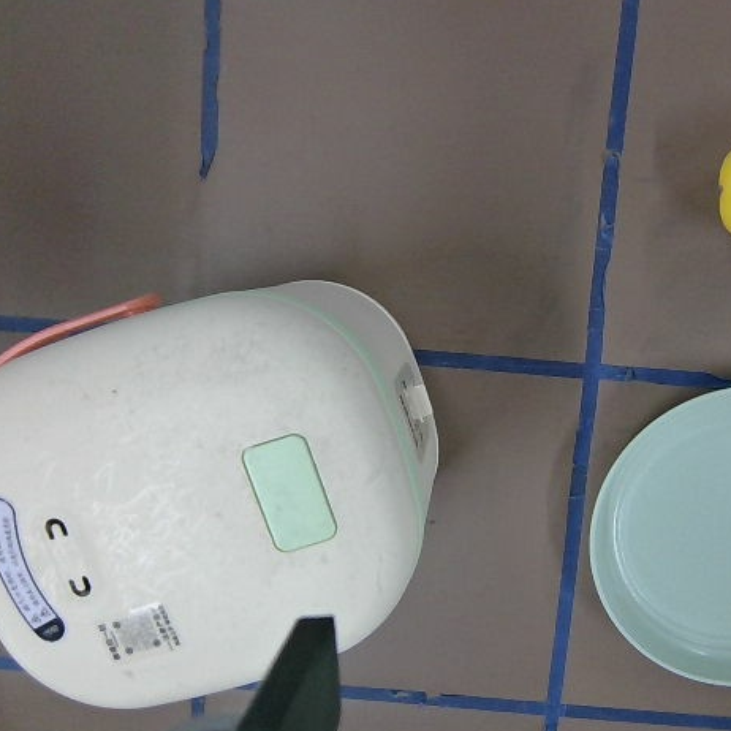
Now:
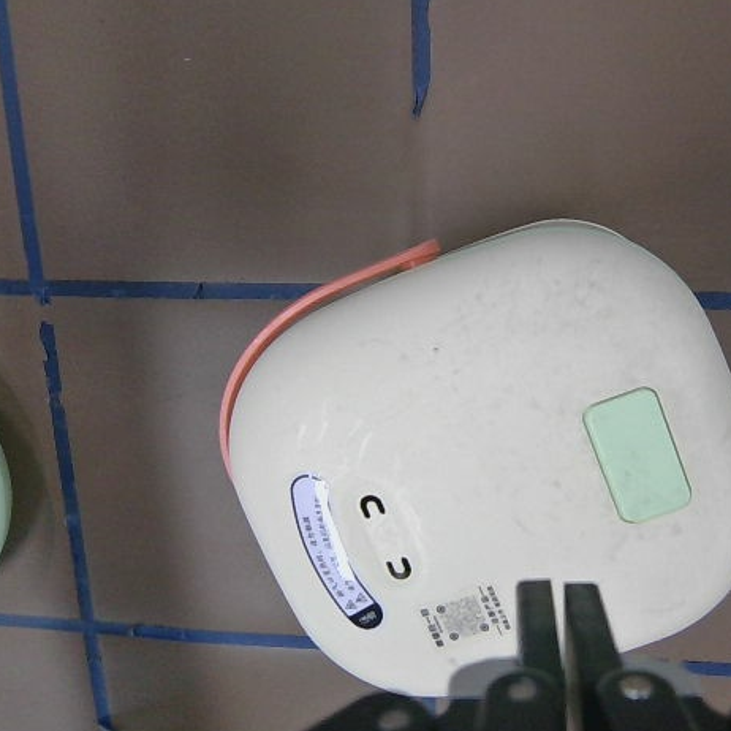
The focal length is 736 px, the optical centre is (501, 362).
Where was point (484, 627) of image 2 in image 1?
[157, 642]
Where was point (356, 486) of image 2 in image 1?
[42, 510]
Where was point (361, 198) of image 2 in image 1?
[149, 247]
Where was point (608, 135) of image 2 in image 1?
[375, 208]
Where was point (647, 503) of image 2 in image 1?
[298, 535]
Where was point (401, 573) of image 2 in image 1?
[81, 590]
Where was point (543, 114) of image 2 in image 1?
[318, 185]
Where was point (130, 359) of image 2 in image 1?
out of view
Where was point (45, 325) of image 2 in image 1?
out of view
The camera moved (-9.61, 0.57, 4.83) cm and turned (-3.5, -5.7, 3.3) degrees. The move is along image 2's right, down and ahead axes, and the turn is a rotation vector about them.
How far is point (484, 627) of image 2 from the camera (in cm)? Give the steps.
Same point in image 1: (157, 642)
Lens distortion: small
Corrected for the turn = (157, 642) rotated by (3.5, 5.7, -3.3) degrees = (263, 598)
Parallax in x = 263 - 484 = -221 px
Pixels from centre = 263 - 501 = -238 px
Depth = (focal length × move right - pixels from centre × move ahead) / parallax = (736 × (-9.61) - (-238) × 4.83) / (-221) = (-7072.96 - (-1149.54)) / (-221) = -5923.42 / (-221) = 26.8 cm
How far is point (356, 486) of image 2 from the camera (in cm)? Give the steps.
Same point in image 1: (42, 510)
Lens distortion: small
Corrected for the turn = (42, 510) rotated by (3.5, 5.7, -3.3) degrees = (150, 480)
Parallax in x = 150 - 356 = -206 px
Pixels from centre = 150 - 501 = -351 px
Depth = (focal length × move right - pixels from centre × move ahead) / parallax = (736 × (-9.61) - (-351) × 4.83) / (-206) = (-7072.96 - (-1695.33)) / (-206) = -5377.63 / (-206) = 26.1 cm
